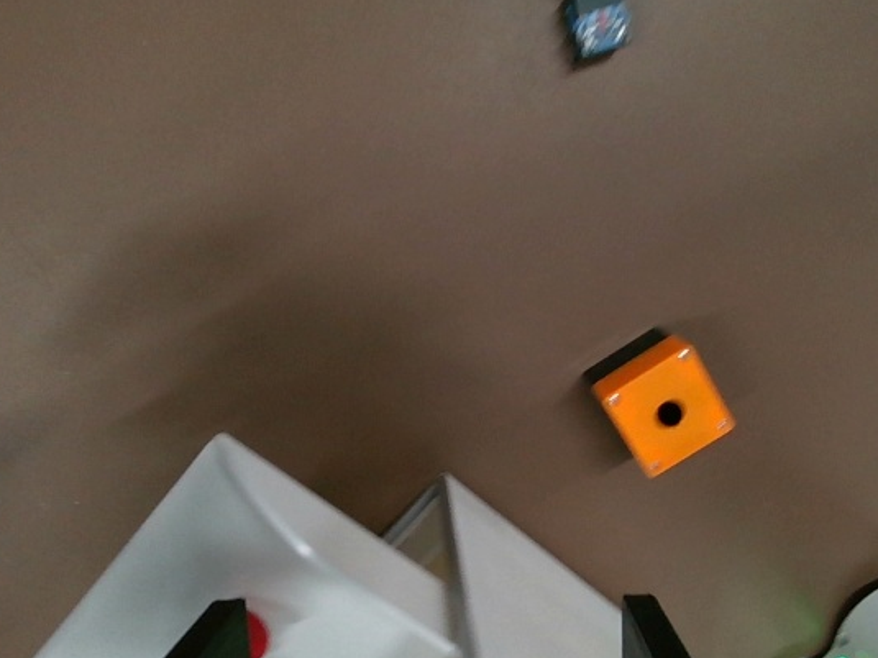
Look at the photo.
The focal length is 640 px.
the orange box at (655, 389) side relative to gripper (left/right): right
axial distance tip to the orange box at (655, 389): 29.7 cm
